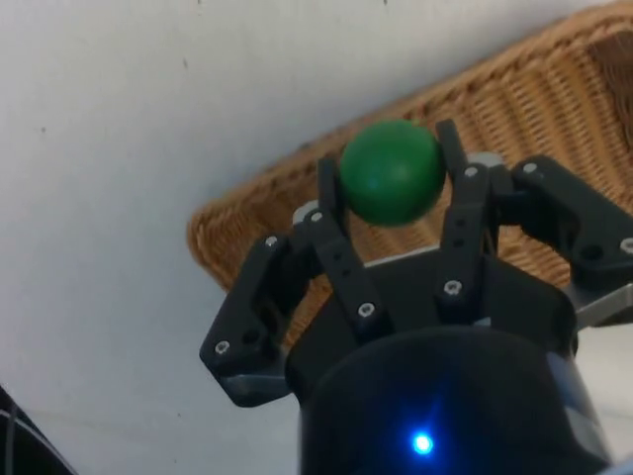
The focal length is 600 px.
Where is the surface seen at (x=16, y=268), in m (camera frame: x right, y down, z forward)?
(-0.243, 0.016, 0.488)

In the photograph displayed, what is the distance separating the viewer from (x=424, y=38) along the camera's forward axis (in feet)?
1.158

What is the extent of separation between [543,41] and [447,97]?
0.168 feet

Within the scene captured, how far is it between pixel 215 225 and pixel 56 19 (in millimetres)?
151

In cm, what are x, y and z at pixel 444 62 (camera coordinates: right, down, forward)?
(7.6, -11.1, 36.2)

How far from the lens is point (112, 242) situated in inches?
18.35

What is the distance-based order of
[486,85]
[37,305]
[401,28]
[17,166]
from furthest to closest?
[37,305] > [17,166] > [401,28] > [486,85]

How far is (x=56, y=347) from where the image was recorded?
54.9 cm

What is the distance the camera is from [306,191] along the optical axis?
40.9 centimetres

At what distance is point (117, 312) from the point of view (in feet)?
1.692

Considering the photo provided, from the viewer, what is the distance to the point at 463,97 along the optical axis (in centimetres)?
31.3

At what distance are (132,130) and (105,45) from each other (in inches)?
2.26

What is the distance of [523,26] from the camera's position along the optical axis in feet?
1.135

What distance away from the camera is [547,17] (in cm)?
34.2

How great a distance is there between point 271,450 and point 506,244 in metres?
0.353

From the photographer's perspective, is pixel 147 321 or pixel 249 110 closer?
pixel 249 110

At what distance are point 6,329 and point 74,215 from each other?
0.523 ft

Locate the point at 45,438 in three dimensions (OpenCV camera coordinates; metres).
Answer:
(-0.292, 0.204, 0.648)

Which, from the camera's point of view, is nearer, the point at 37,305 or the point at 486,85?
the point at 486,85

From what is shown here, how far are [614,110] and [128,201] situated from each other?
330mm

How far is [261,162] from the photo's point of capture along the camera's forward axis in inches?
16.25

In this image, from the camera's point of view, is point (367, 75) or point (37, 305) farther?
point (37, 305)

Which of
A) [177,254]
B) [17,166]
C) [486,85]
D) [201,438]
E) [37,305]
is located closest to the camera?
[486,85]
